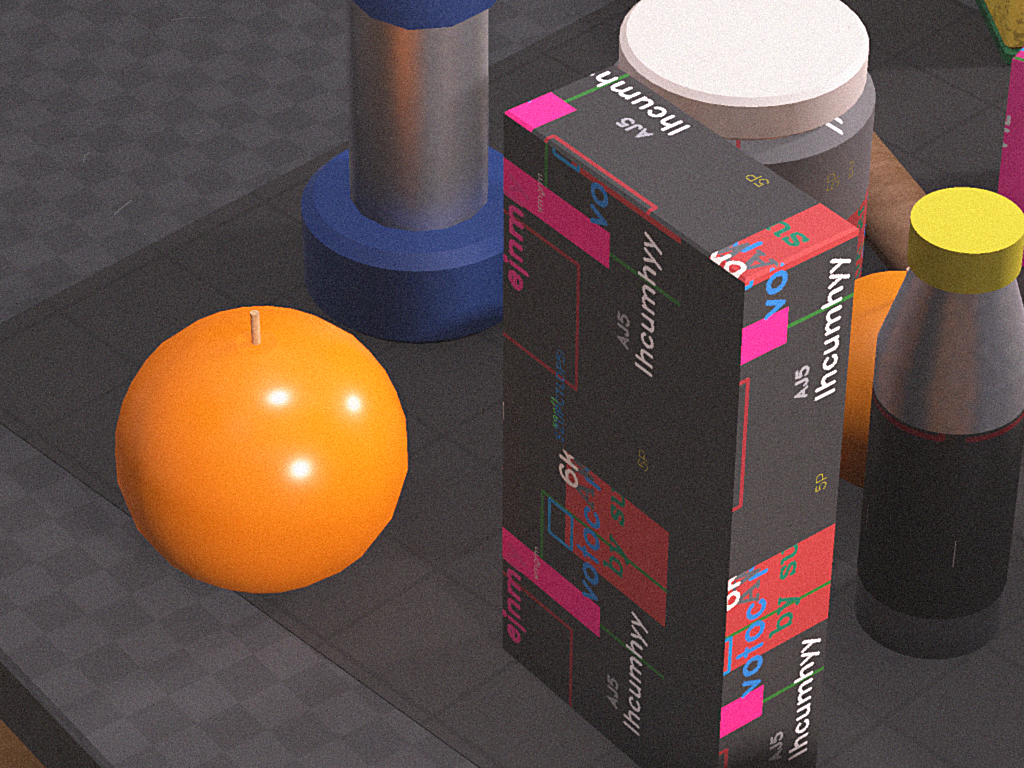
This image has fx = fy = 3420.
Input: Distance between the box at (669, 427) and the bottle at (945, 432) please
[cm]
Output: 10.0
Input: If I'm looking through this camera, how far away is the bottle at (945, 432) (cm)?
Output: 90.9
Input: Tell me how far it is between pixel (136, 469) and pixel (704, 465). [cm]
Output: 18.6
Input: Along the viewing direction, how far away is the box at (669, 427) (cm)?
Output: 84.4
